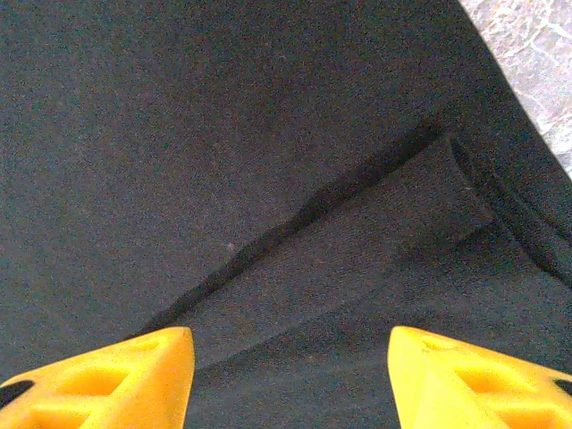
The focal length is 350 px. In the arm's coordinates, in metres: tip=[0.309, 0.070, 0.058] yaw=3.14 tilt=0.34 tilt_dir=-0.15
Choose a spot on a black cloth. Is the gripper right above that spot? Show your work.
Black cloth: pixel (360, 134)
Going straight down, the gripper lands at: (325, 268)
Error right in the image ≈ 0.008 m
Error up in the image ≈ 0.048 m
Image right, in the arm's axes = (cos(yaw), sin(yaw)) = (cos(3.14), sin(3.14)) = (-1.000, 0.002)
Image up, in the arm's axes = (-sin(yaw), cos(yaw)) = (-0.002, -1.000)
Move = error right × image right + error up × image up = 0.008 × (-1.000, 0.002) + 0.048 × (-0.002, -1.000) = (-0.008, -0.048) m
New position = tip + move = (0.309, 0.070) + (-0.008, -0.048) = (0.301, 0.022) m
Length of the move = √((-0.008)² + (-0.048)²) = 0.049 m
Lined up (within 0.02 m)? 0.049 ≥ 0.02, so no
